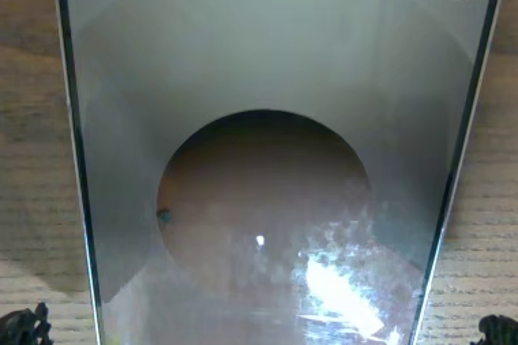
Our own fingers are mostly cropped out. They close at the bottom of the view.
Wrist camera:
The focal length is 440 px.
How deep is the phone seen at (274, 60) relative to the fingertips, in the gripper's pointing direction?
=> Estimated 1.7 cm.
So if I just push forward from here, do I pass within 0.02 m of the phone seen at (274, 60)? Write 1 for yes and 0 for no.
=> 0
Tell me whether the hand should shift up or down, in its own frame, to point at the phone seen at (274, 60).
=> Go up.
